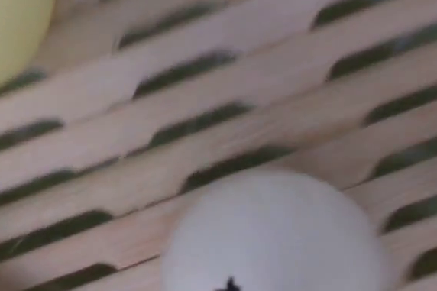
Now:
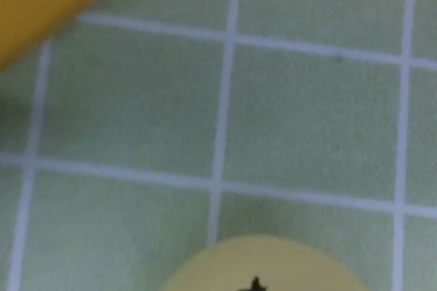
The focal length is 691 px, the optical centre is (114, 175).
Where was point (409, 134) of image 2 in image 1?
out of view
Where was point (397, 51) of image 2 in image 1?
out of view
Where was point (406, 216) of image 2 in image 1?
out of view
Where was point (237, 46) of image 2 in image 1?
out of view
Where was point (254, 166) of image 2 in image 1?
out of view
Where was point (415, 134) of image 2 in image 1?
out of view
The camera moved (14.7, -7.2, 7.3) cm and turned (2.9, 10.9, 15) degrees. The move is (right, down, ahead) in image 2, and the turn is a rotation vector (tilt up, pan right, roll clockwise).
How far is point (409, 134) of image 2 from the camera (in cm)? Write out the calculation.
In image 1: out of view, so can't triangulate
Depth: about 18.7 cm
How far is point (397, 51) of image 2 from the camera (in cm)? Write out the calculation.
In image 1: out of view, so can't triangulate
Depth: about 19.1 cm
